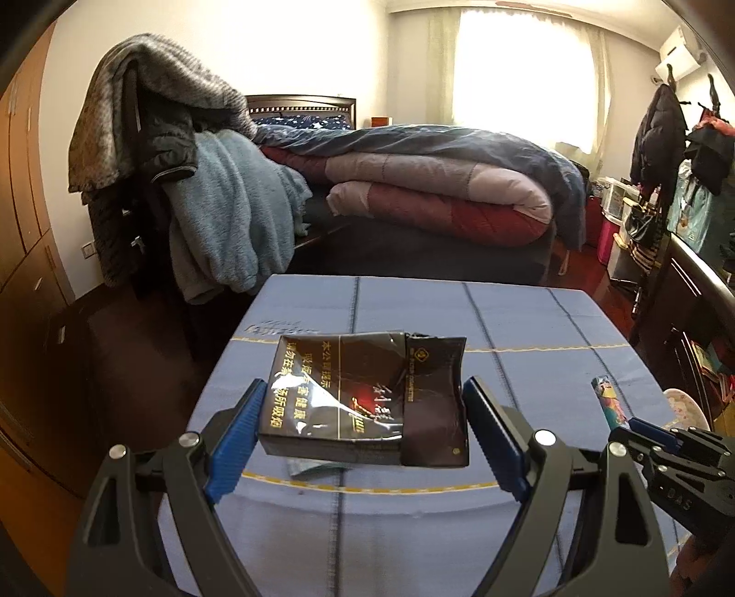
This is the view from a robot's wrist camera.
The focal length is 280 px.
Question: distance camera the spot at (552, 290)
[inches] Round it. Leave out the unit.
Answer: 17

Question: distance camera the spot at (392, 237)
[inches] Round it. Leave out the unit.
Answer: 26

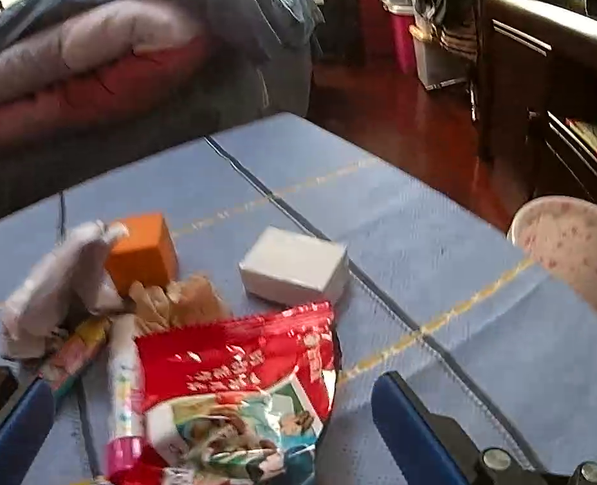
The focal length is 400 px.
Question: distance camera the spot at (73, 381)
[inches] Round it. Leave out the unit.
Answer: 7

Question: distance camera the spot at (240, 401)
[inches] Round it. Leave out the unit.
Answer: 5

